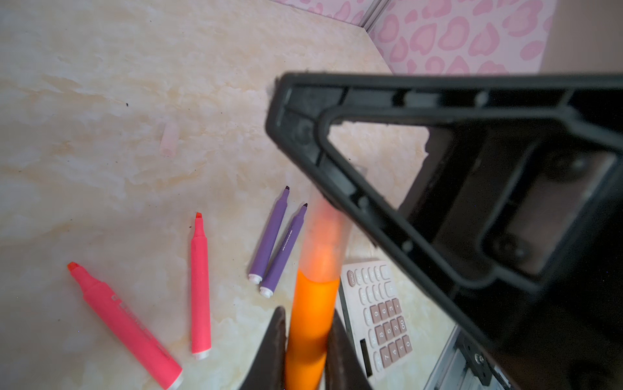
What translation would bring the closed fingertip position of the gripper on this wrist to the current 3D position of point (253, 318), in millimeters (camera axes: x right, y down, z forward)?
(-51, 68, 130)

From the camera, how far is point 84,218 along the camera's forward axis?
190 millimetres

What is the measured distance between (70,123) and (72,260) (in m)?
0.127

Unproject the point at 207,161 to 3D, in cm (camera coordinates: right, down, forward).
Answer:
(-11.6, -3.8, 26.6)

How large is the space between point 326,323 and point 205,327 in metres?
0.168

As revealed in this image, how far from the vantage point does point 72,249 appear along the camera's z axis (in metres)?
0.178

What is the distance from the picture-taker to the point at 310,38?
504 millimetres

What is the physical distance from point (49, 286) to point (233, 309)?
14.1 cm

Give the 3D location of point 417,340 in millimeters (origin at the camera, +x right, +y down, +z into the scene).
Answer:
(167, 199, 319)

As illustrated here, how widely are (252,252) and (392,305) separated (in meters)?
0.203

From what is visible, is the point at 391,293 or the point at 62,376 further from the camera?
the point at 391,293

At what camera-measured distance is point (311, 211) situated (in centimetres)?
7.1

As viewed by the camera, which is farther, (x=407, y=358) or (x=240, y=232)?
(x=407, y=358)

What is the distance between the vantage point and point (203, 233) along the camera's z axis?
22.4 cm

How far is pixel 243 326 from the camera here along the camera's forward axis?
0.713 feet

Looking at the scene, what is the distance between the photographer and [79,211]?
0.624 ft

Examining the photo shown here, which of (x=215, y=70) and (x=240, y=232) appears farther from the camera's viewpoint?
(x=215, y=70)

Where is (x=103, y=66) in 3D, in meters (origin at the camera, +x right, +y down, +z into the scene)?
(-0.229, -0.138, 0.249)

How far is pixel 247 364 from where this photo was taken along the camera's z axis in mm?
206

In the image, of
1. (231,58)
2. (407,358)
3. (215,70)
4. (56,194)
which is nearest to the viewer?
(56,194)

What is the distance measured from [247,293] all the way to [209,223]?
0.269ft

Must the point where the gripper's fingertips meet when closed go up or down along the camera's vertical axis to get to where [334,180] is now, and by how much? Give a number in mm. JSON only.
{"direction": "up", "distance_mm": 54}

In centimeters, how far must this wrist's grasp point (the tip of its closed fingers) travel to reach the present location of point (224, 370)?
15.7

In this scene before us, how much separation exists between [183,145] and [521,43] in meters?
0.746

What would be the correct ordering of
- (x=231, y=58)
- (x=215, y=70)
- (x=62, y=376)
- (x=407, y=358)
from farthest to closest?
1. (x=231, y=58)
2. (x=215, y=70)
3. (x=407, y=358)
4. (x=62, y=376)

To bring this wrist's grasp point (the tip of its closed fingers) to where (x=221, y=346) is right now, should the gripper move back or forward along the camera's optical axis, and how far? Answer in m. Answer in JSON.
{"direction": "forward", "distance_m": 0.108}

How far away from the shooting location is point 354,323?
24.8cm
